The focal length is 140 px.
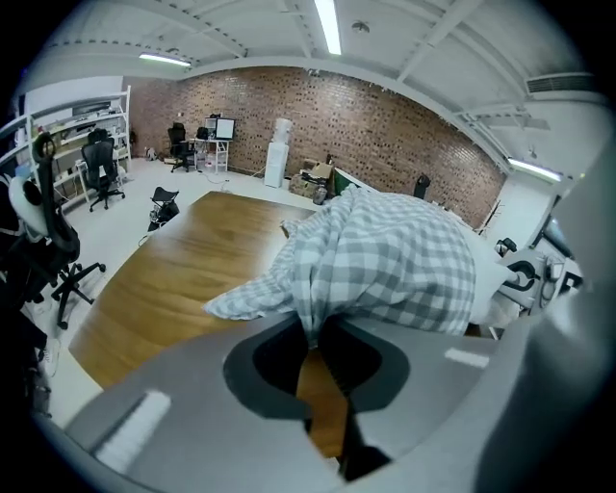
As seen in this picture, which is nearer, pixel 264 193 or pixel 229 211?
pixel 229 211

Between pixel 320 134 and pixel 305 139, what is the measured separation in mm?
312

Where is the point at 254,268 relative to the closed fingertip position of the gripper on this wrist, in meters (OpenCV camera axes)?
(-0.107, -0.005, 0.135)

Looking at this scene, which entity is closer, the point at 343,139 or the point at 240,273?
the point at 240,273

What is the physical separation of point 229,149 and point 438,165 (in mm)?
4569

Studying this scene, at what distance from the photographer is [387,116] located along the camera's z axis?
6.667 feet

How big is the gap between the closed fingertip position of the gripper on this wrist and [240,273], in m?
0.172

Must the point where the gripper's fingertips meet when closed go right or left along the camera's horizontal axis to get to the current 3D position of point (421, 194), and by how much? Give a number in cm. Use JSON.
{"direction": "right", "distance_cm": 156.9}

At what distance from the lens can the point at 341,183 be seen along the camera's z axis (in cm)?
237.9

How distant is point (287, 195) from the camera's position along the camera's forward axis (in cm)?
253.3

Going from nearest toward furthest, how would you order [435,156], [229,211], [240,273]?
[240,273], [229,211], [435,156]

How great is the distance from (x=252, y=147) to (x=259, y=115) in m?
0.706

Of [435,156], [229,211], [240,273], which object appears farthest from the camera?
[435,156]

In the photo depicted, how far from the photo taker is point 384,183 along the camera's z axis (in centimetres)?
270.4

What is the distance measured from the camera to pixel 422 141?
2.115 metres

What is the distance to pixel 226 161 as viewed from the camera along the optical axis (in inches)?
110.83

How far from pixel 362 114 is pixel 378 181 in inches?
53.12

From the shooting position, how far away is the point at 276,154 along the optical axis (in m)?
2.381

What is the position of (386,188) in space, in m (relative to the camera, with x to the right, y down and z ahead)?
(1.560, -1.090, 2.745)

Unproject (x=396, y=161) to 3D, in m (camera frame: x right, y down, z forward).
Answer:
(1.672, -1.568, 2.438)

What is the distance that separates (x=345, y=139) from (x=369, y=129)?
0.497m

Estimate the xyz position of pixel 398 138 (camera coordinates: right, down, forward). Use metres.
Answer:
(1.675, -1.962, 2.202)

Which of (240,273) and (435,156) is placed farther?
(435,156)

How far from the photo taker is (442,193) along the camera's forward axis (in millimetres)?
2518

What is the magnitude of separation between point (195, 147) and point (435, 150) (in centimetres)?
507.5

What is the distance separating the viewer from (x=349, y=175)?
2616 mm
